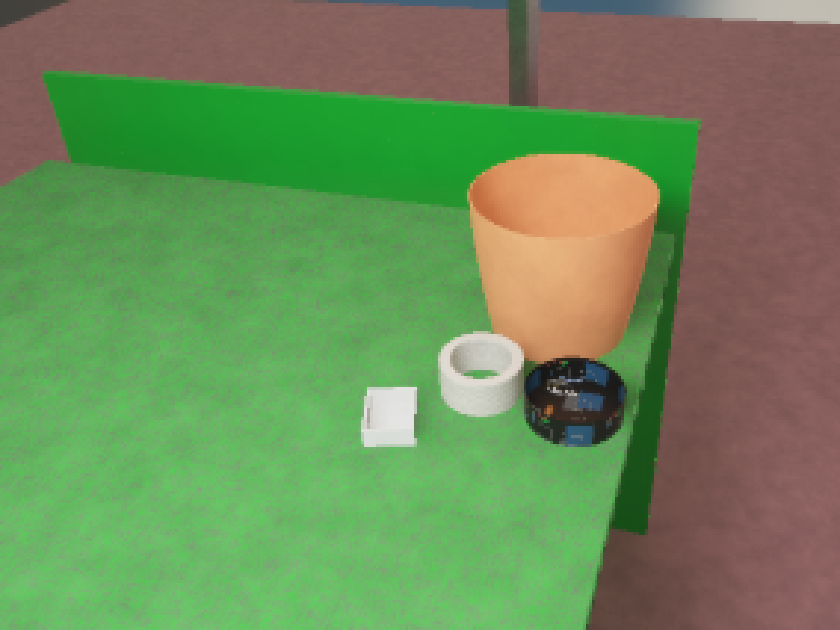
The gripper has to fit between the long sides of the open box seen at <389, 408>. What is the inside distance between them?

~2.1 inches

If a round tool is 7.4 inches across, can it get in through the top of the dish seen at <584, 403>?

no

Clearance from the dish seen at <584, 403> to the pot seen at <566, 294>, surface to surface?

~0.9 inches

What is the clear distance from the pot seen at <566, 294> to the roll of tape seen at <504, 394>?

~0.8 inches

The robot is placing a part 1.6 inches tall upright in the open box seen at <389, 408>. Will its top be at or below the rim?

no

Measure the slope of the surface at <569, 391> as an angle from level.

~2 degrees

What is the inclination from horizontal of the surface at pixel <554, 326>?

~81 degrees

